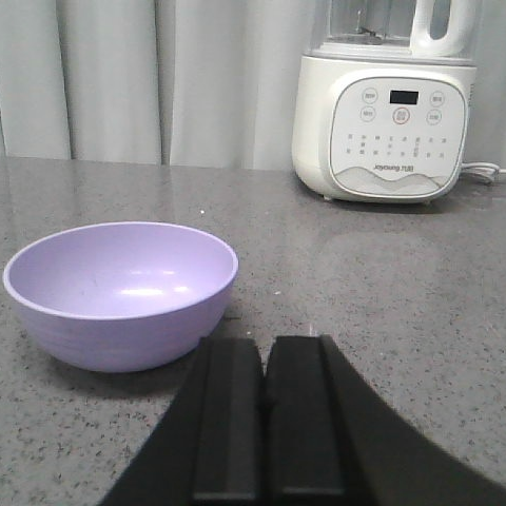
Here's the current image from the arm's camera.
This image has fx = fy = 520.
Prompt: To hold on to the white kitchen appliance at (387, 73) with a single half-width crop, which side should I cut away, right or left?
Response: left

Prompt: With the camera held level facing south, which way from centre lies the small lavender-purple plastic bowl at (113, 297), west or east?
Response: east

